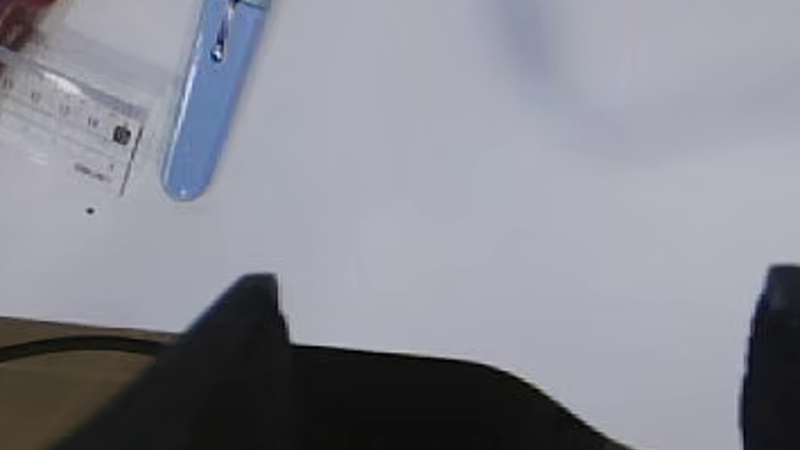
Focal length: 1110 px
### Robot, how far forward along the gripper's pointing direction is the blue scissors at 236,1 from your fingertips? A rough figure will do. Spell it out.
twenty-one centimetres

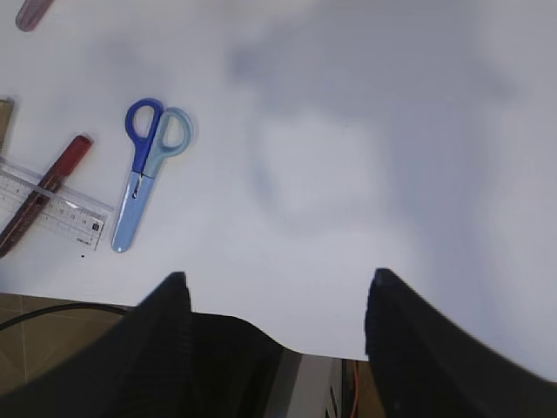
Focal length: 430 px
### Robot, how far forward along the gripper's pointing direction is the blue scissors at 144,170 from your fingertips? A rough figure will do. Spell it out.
twenty centimetres

